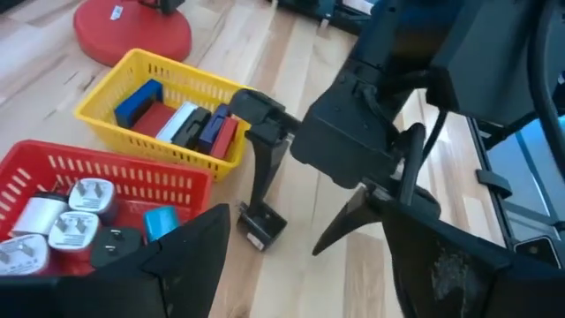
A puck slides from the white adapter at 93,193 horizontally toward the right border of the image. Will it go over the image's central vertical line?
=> yes
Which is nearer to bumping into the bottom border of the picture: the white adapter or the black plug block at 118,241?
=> the black plug block
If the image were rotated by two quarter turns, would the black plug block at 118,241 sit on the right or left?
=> right
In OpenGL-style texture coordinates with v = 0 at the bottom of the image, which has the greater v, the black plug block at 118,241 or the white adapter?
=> the white adapter
